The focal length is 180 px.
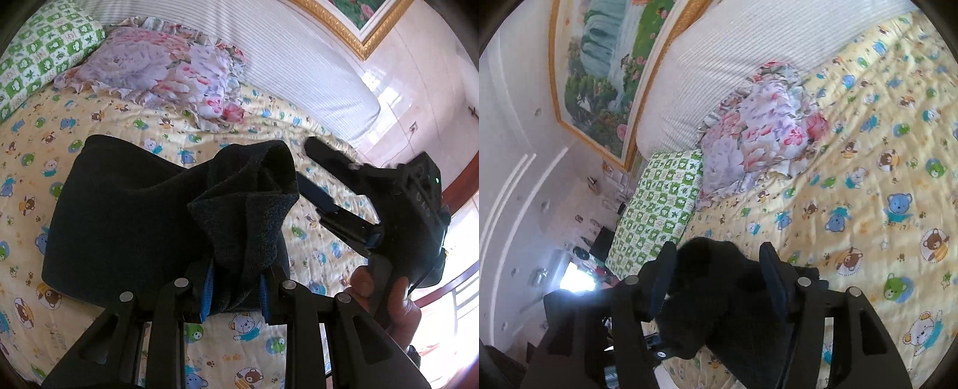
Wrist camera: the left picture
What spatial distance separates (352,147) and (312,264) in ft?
2.018

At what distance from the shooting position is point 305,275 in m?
0.228

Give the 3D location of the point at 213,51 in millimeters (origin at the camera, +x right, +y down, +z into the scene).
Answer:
(-58, -389, 363)

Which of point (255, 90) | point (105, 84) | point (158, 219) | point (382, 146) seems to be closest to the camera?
point (158, 219)

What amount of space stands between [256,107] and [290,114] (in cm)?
13.9

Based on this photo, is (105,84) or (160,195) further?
(105,84)

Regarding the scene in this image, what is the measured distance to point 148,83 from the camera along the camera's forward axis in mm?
285

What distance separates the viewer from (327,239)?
11.77 inches

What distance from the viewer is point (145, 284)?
0.111 metres

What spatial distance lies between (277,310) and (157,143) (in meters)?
0.275

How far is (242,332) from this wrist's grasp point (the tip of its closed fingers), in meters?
0.103

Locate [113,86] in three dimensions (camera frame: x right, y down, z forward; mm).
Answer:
(-247, -231, 258)

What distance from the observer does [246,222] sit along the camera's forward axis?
93mm

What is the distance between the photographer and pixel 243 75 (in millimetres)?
474

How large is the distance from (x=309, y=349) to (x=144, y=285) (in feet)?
0.371

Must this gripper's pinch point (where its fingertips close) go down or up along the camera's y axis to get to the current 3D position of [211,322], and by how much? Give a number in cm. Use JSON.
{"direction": "down", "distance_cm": 8.6}

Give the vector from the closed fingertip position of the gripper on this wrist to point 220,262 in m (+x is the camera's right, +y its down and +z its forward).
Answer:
(-0.008, 0.000, -0.030)

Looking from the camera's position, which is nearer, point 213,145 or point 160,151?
point 160,151

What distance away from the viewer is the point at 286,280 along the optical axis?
8.1cm

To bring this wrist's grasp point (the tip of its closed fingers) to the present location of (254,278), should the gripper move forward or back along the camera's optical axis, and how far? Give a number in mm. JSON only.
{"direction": "back", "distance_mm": 32}

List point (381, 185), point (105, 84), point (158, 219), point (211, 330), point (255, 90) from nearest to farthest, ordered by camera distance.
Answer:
point (381, 185) → point (158, 219) → point (211, 330) → point (105, 84) → point (255, 90)

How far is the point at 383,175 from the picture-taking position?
0.088 m

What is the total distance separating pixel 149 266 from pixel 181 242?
0.030 meters

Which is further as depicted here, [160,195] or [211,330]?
[211,330]

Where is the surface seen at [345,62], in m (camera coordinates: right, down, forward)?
(0.449, -0.562, 0.489)

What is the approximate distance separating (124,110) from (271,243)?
32.7cm

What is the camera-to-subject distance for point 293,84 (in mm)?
506
